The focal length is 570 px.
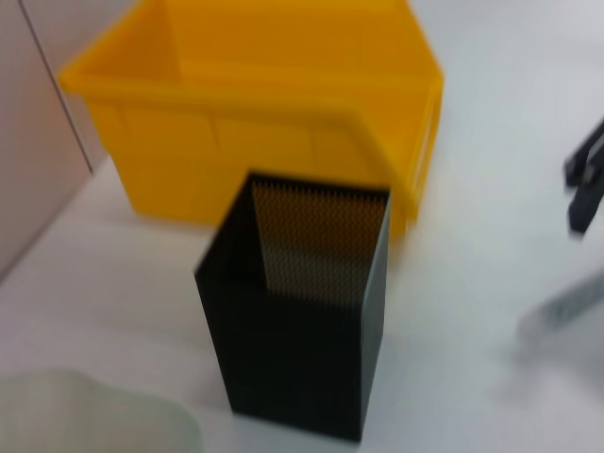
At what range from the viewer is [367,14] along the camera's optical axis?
39.6 cm

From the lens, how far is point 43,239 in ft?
1.36

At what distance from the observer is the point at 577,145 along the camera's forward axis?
43.3 centimetres

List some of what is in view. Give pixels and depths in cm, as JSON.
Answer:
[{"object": "pen holder", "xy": [302, 330], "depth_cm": 24.3}, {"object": "trash can", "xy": [237, 124], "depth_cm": 33.5}]

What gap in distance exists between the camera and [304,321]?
0.24 metres

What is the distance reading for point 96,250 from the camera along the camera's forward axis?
403 millimetres

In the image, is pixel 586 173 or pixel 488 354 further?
pixel 488 354

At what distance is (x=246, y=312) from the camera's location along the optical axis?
0.800ft

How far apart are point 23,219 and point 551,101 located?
41.9 centimetres

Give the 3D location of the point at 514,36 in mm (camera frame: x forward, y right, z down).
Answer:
(554, 209, -184)

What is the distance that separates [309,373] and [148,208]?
0.676 feet

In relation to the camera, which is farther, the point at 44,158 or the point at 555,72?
the point at 555,72

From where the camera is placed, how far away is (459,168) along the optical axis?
0.43m

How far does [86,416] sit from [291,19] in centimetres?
29.3

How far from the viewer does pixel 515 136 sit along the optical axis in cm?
44.7

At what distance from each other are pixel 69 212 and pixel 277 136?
0.19 m

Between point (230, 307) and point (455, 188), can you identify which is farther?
point (455, 188)

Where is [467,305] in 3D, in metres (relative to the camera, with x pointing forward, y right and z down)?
(0.341, 0.101, 0.045)
